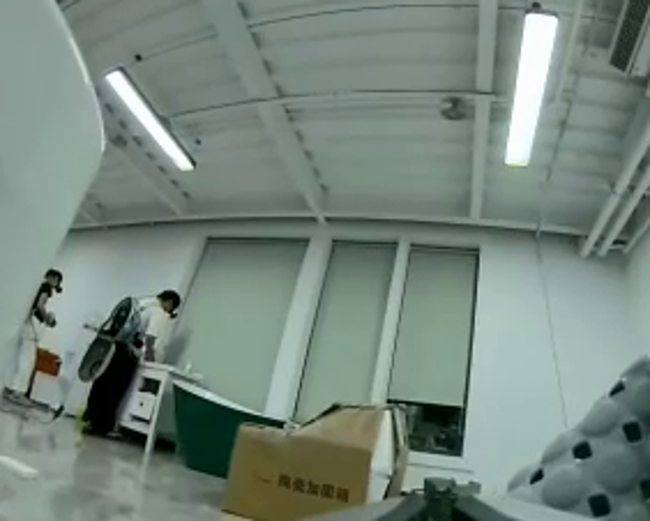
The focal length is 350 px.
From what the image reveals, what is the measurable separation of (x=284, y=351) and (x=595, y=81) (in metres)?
3.621

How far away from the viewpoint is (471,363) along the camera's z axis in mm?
2858

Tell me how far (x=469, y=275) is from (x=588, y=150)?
1719 mm

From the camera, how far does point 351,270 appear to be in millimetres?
4023

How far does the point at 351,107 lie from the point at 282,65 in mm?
647

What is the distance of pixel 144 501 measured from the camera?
141.1 cm

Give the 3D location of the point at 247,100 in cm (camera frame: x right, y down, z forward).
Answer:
(-72.1, -141.3, 316.5)

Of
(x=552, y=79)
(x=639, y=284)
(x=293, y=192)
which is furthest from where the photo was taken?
(x=293, y=192)

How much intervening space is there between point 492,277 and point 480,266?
181mm

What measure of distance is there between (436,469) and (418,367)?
3.289 feet

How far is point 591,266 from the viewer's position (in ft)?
9.485

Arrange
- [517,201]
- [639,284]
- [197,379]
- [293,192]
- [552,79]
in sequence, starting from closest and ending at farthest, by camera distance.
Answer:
1. [552,79]
2. [639,284]
3. [517,201]
4. [197,379]
5. [293,192]

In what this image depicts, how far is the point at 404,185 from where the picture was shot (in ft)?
11.811

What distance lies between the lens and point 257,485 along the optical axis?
5.067ft

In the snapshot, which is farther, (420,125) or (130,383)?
(130,383)

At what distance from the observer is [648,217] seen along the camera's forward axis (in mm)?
2213

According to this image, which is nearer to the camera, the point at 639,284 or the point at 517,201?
the point at 639,284

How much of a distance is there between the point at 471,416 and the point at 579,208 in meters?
2.417

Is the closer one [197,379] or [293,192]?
[197,379]

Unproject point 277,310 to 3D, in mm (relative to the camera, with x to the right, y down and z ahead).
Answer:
(-542, 548, 4032)

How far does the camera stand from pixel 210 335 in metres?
4.185

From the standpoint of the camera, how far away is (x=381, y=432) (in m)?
1.475

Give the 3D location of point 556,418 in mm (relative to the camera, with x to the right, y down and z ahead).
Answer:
(1931, 1331, 2300)
